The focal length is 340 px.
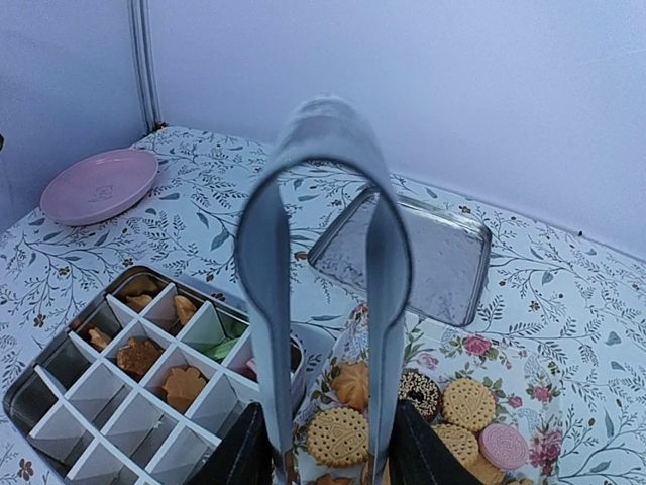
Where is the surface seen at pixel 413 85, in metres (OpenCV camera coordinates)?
(0.131, -0.226, 0.458)

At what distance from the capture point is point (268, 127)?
1.951 ft

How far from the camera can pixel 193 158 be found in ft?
1.78

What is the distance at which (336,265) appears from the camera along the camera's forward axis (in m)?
0.37

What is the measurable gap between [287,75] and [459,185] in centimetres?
33.4

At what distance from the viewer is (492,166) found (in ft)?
1.57

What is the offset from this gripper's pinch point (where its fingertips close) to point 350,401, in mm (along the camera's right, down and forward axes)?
(19, 72, 152)

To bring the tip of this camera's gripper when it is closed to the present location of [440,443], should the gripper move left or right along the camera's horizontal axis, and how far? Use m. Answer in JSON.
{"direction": "right", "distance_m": 0.025}

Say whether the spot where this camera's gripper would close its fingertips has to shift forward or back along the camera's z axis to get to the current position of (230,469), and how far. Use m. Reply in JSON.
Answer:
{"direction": "back", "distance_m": 0.033}

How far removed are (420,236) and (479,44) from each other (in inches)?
11.00

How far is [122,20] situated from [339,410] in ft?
2.46

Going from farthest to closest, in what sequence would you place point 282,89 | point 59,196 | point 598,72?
point 282,89, point 59,196, point 598,72

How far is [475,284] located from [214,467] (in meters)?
0.35

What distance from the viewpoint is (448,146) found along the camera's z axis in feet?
1.61

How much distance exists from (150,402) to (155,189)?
0.35 metres

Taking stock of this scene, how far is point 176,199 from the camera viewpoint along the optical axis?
1.477 feet

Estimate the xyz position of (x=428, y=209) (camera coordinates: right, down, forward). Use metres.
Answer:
(0.142, -0.041, 0.452)

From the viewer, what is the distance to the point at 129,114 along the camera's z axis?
624 mm

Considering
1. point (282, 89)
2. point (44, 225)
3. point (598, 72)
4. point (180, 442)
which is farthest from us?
point (282, 89)

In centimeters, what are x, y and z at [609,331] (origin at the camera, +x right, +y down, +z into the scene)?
(34.0, 10.9, 30.2)

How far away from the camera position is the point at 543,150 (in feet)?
1.40

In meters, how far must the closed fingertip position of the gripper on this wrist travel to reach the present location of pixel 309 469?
0.16

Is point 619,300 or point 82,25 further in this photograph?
point 82,25

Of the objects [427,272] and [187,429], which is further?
[427,272]

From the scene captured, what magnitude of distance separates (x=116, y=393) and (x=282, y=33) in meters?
0.53

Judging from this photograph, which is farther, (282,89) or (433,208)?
(282,89)

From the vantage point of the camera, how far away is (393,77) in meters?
0.46
